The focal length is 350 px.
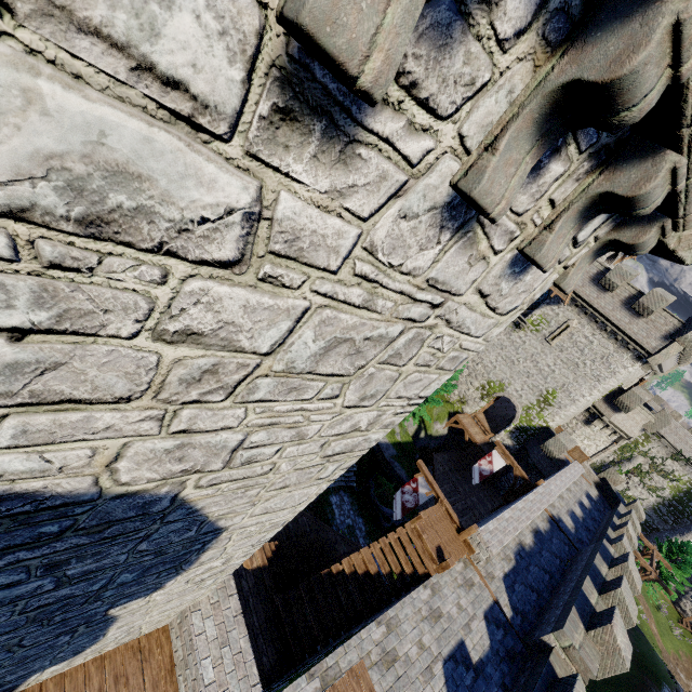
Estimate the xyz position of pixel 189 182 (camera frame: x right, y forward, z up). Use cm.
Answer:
(-51, 113, 53)

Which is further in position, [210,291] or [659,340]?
[659,340]

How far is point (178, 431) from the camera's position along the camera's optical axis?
215 cm

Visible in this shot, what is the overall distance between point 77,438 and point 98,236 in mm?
1206

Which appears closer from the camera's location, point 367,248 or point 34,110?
point 34,110

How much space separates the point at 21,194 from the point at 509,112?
70.0 inches

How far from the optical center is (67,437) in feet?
5.71

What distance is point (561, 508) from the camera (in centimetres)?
2231

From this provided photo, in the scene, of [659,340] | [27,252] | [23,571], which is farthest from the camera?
[659,340]

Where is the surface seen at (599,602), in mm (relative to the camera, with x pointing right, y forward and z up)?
(10214, 13938, -10344)

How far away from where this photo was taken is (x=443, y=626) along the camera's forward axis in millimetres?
10828

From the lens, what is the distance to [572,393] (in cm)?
2912

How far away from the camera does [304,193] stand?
52.9 inches

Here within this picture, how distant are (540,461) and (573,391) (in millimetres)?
6463

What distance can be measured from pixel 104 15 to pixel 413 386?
314 centimetres

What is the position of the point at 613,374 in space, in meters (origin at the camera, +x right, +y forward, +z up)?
(21.18, 27.39, -2.27)

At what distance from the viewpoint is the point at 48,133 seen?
0.89m

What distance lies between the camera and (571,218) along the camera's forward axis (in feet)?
7.34

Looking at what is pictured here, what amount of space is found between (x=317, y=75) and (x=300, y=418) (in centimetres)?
226

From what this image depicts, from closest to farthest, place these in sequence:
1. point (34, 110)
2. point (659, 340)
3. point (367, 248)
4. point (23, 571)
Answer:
1. point (34, 110)
2. point (367, 248)
3. point (23, 571)
4. point (659, 340)

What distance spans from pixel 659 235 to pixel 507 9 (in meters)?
2.57

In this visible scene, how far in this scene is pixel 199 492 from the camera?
9.73 feet

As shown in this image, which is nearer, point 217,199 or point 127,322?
point 217,199
